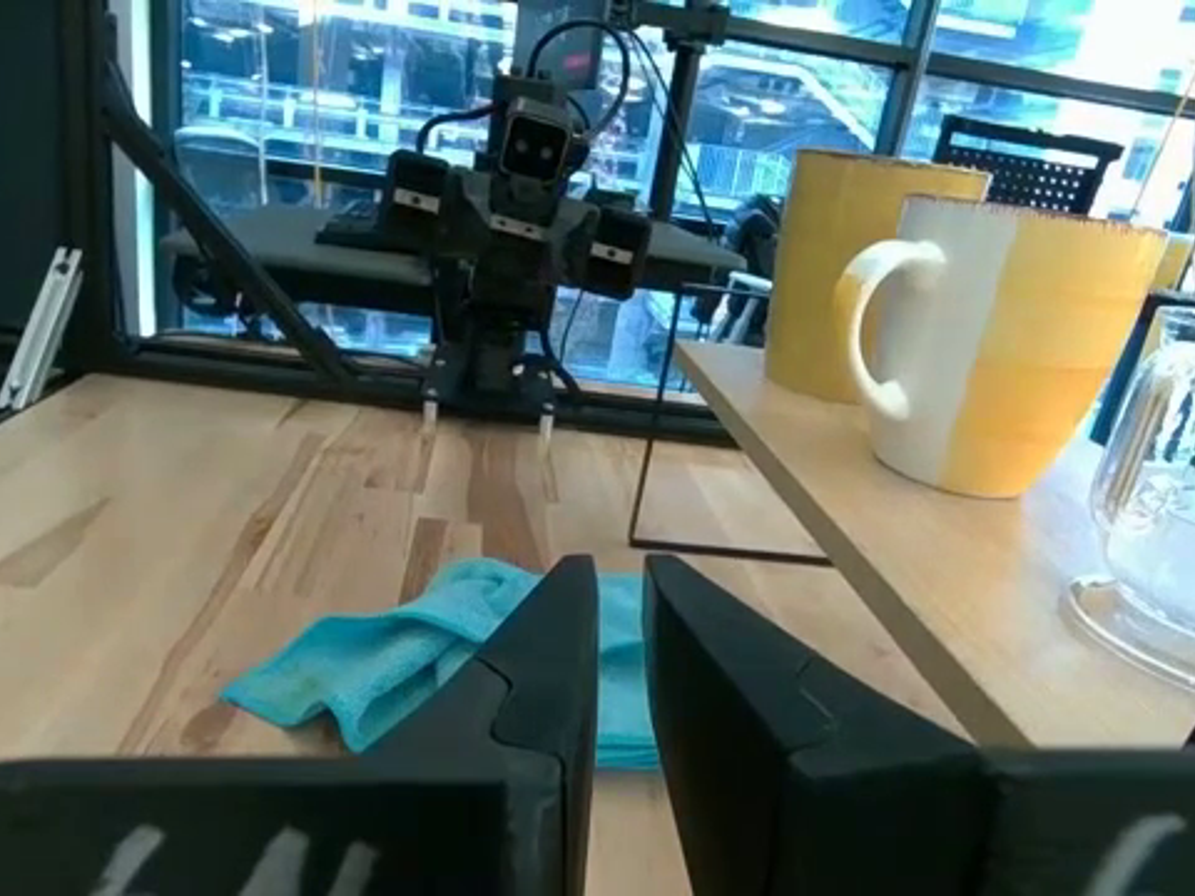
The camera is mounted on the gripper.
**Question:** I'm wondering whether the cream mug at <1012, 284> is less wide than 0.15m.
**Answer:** Yes

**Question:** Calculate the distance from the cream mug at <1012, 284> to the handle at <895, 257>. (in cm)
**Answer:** My estimate is 3.8cm.

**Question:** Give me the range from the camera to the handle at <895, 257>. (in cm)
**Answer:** Its depth is about 27.3cm.

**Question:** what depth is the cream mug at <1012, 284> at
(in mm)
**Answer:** Maybe 266mm.

